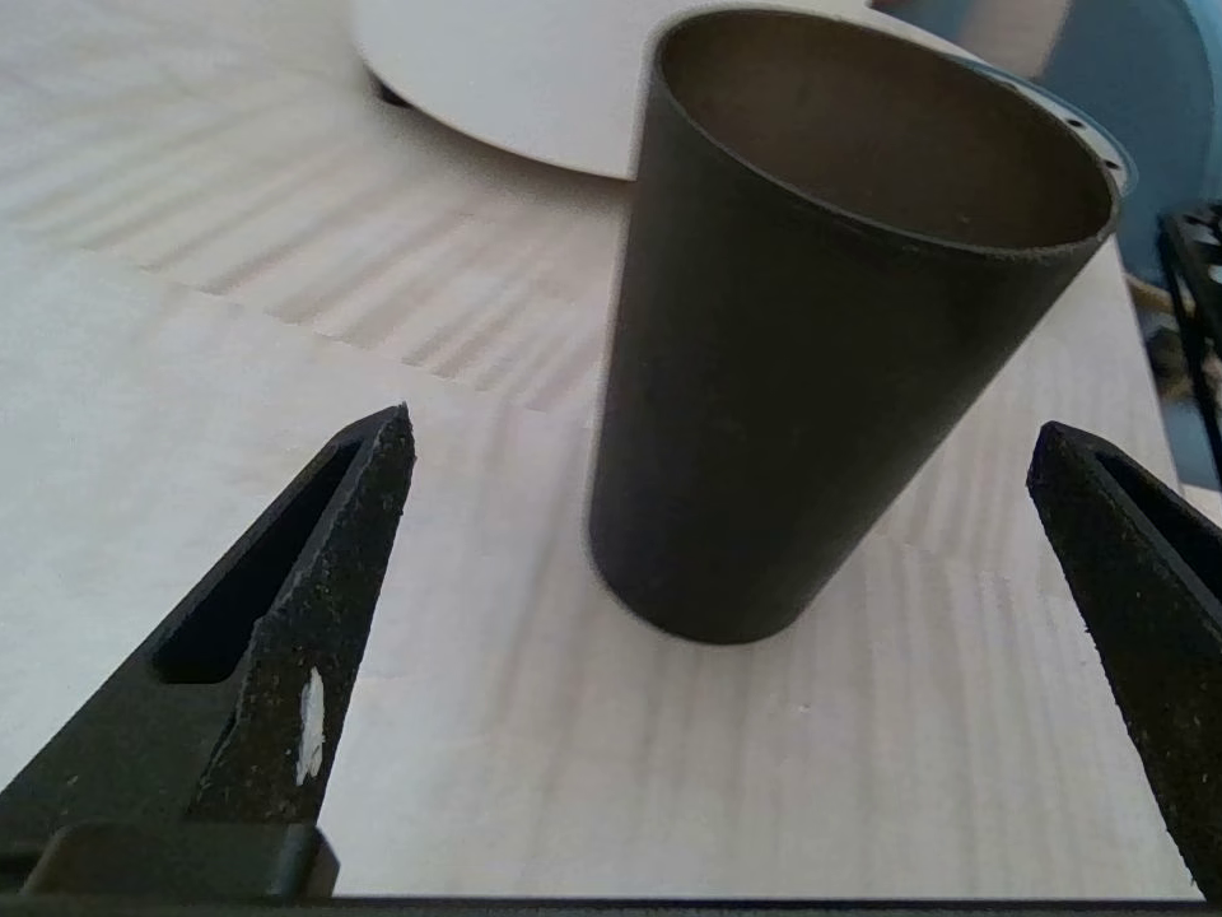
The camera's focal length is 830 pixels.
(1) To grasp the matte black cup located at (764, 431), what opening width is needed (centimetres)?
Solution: 7.4 cm
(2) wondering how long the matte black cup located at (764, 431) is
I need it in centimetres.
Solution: 12.0 cm end to end.
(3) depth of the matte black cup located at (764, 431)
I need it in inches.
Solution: I'd say 5.9 in.
